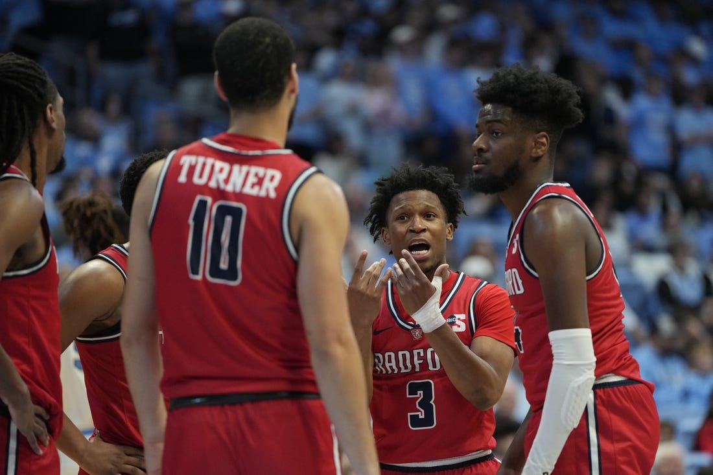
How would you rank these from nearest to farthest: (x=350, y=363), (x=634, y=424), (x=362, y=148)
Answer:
1. (x=350, y=363)
2. (x=634, y=424)
3. (x=362, y=148)

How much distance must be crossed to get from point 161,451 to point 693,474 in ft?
38.1

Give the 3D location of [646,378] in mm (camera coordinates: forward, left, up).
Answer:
(22312, -3518, -1706)

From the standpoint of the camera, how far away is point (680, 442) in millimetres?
19672

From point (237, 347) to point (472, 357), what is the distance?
9.22ft

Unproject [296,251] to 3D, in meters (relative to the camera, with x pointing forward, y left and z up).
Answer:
(6.47, 0.21, -0.05)

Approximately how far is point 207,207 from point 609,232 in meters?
21.0

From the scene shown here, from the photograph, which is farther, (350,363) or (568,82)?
(568,82)

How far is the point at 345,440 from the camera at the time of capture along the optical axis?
6.32 meters

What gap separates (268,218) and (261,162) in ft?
0.90

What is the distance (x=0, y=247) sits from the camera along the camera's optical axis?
6840mm

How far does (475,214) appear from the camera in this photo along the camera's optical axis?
27.2 meters

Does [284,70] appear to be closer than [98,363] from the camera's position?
Yes

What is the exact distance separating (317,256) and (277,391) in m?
0.52

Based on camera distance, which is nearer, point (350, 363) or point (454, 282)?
point (350, 363)

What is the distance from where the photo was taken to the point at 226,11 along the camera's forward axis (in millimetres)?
28250

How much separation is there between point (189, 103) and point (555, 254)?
19336 millimetres

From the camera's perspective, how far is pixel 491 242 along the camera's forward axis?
25219mm

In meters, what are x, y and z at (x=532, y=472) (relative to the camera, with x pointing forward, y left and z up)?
(7.73, -0.74, -0.99)

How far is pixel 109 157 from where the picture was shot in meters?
24.0

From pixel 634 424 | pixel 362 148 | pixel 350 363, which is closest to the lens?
pixel 350 363

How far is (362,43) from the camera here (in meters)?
30.3

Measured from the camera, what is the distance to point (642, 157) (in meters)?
31.2
